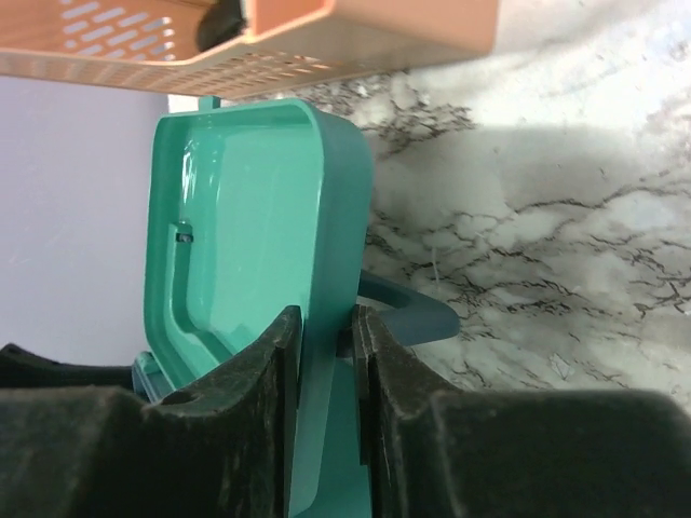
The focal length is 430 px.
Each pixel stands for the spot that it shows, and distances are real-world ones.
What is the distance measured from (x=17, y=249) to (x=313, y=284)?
637 millimetres

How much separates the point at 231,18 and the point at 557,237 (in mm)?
239

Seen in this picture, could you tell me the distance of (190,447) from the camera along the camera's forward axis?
0.044 meters

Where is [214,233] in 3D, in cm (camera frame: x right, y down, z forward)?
(-8.2, -1.7, 26.1)

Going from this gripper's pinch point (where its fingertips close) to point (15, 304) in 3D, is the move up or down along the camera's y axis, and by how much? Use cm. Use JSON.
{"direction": "down", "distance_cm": 4.4}

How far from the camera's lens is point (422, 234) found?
0.239 m

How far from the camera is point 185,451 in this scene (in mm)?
43

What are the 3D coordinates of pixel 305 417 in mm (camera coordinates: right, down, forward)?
(-14, 50, 136)

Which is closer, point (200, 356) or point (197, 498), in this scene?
point (197, 498)

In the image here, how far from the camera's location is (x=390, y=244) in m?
0.262

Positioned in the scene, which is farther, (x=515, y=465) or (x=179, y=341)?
(x=179, y=341)

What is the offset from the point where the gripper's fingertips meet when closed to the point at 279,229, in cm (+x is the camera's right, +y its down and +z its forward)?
(-2.4, -3.3, 4.4)

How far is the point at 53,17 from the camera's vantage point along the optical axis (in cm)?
33.6

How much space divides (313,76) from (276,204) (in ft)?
0.401

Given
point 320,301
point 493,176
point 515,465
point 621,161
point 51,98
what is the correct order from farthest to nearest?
point 51,98
point 493,176
point 621,161
point 320,301
point 515,465

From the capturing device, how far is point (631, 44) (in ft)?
0.481

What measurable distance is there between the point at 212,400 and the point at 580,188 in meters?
0.158

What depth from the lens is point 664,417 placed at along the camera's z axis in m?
0.033

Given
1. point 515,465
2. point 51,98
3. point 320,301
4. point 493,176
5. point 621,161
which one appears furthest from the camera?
point 51,98

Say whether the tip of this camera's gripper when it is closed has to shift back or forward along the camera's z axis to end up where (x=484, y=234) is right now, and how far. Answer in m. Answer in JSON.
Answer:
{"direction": "forward", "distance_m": 0.056}

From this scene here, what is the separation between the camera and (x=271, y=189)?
0.651ft

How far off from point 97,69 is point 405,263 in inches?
9.75

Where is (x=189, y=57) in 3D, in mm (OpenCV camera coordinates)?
(-149, -192, 398)

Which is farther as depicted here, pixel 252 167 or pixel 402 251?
pixel 402 251

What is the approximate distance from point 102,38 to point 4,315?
0.448m

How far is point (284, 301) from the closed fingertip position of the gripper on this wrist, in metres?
0.050

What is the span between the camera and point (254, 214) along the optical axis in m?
0.215
